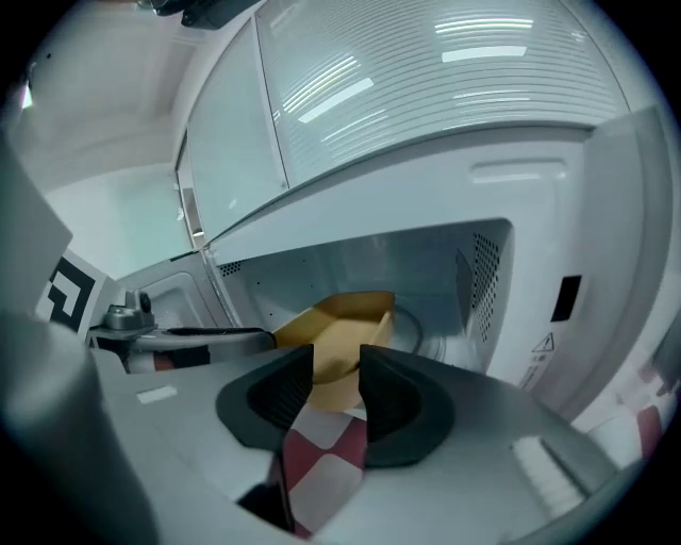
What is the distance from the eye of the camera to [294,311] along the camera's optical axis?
32.8 centimetres

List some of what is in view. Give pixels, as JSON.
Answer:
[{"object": "microwave", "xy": [510, 287]}, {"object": "checked cloth", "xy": [318, 453]}]

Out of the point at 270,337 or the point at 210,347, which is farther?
the point at 270,337

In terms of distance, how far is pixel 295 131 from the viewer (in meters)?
0.423

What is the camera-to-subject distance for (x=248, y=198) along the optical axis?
649 mm

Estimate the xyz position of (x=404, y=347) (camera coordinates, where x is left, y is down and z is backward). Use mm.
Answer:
(-94, 113, -207)

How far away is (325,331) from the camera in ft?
0.633

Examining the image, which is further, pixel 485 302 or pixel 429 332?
pixel 429 332

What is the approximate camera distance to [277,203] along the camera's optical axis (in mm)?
98

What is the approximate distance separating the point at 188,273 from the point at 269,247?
155 millimetres

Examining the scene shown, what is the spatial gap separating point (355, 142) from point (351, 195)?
1.344 ft

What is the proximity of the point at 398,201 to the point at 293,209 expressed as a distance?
0.061m

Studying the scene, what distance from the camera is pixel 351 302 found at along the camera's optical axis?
208mm

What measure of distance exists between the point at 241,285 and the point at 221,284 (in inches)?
1.17

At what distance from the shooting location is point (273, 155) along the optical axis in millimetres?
490

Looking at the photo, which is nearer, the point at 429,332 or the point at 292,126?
the point at 429,332

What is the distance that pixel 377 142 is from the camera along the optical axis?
0.328 m

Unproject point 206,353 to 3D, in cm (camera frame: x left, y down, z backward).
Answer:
(8.8, 5.7, -8.1)
